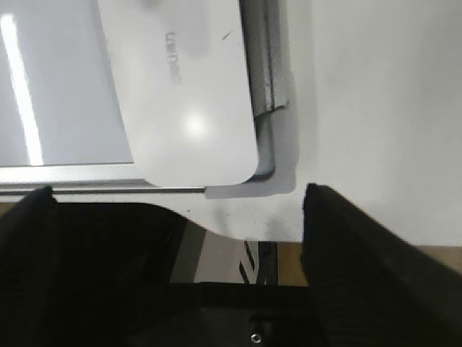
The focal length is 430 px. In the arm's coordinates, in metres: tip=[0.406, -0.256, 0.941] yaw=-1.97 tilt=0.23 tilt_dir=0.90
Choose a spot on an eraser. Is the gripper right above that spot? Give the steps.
Eraser: at (180, 59)
Where the gripper would land: (215, 111)
Offset right in the picture ~ -0.017 m
Offset up in the picture ~ 0.023 m
Picture right, in the arm's axes = (cos(yaw), sin(yaw)) = (cos(-1.97), sin(-1.97)) = (-0.389, -0.921)
Picture up, in the arm's axes = (-sin(yaw), cos(yaw)) = (0.921, -0.389)
Move = offset right * picture right + offset up * picture up = -0.017 * (-0.389, -0.921) + 0.023 * (0.921, -0.389) = (0.028, 0.007) m
Goal = tip + move = (0.406, -0.256) + (0.028, 0.007) = (0.434, -0.249) m
Distance to move = sqrt(0.028**2 + 0.007**2) = 0.029 m
Lined up (within 0.02 m)? 0.029 >= 0.02, so no
